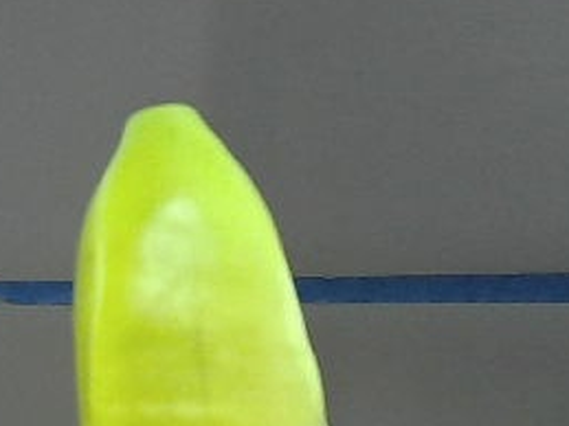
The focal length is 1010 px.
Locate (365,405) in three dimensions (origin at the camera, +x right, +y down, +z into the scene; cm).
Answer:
(2.9, 6.8, 36.2)

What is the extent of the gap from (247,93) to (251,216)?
0.886ft

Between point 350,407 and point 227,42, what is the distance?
154 millimetres

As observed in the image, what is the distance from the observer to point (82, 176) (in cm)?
41.8

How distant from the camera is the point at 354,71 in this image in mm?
398

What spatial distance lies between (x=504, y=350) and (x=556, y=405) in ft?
0.081

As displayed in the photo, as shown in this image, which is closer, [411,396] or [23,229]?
[411,396]

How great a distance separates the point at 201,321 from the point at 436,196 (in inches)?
10.04

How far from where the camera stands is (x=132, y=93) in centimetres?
42.2

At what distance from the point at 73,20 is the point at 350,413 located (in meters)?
0.206

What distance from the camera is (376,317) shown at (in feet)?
1.212

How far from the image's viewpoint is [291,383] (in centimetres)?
13.1

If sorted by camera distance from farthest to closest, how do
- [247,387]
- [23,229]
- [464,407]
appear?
1. [23,229]
2. [464,407]
3. [247,387]

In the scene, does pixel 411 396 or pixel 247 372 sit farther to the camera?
pixel 411 396

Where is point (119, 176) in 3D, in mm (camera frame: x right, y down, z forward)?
(-23, -5, 144)

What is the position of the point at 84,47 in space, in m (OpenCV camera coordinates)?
(-0.085, -0.070, 0.434)

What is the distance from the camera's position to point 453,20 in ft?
1.288

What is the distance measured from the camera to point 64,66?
17.09 inches

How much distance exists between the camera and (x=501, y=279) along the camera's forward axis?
36.2 cm

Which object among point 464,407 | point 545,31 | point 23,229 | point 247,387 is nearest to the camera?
point 247,387

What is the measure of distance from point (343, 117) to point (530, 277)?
91mm

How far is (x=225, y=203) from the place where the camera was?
14.1cm

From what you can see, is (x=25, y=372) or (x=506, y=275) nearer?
(x=506, y=275)
